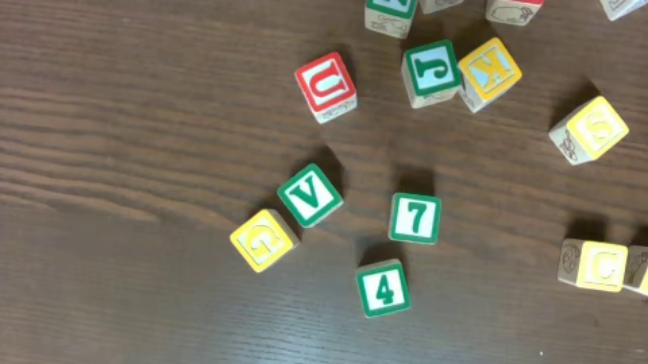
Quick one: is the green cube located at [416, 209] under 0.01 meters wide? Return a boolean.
false
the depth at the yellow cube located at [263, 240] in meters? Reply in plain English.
I'd say 0.277 meters.
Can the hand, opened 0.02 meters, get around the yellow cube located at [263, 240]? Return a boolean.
false
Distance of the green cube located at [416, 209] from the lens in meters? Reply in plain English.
Estimated at 0.275 meters.
